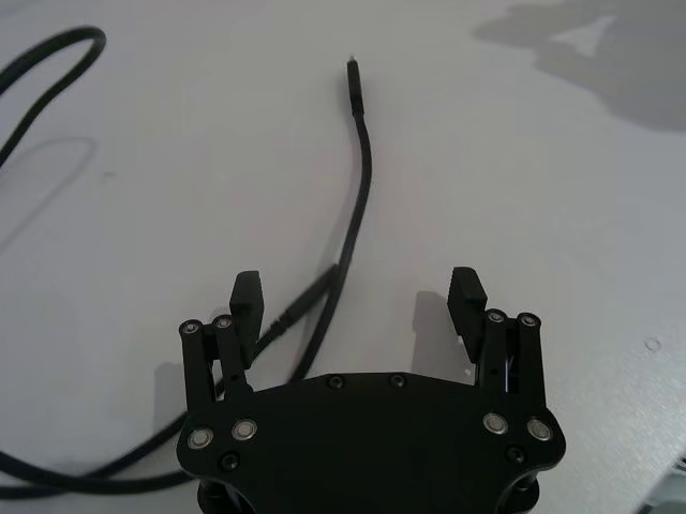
**Question:** Please report the distance between the lens and point x=258, y=126.
**Answer:** about 9.6 inches

**Question:** Please tell me the depth of point x=568, y=257 as seen from the camera.
**Answer:** about 6.9 inches

**Question:** Judging by depth only, is point x=548, y=358 nearer to the viewer than point x=26, y=38?
**Answer:** yes

